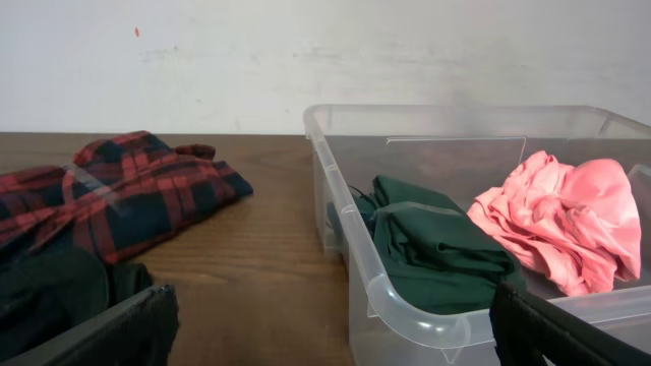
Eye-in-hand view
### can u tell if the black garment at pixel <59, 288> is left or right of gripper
Left

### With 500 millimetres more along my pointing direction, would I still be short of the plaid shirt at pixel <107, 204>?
No

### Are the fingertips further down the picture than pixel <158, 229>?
Yes

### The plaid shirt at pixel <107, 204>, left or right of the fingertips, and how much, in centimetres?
21.9 centimetres left

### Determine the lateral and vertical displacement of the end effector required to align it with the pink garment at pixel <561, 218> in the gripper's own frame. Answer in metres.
0.227 metres right / 0.097 metres down

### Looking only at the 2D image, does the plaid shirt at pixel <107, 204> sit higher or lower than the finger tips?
Higher

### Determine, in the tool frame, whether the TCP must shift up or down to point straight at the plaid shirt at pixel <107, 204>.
Down

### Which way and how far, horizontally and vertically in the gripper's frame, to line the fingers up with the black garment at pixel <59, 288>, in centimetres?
19.7 centimetres left / 10.2 centimetres down

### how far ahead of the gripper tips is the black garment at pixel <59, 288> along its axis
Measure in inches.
About 4.4 inches

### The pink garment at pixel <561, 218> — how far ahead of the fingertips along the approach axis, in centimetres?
About 20.0 centimetres

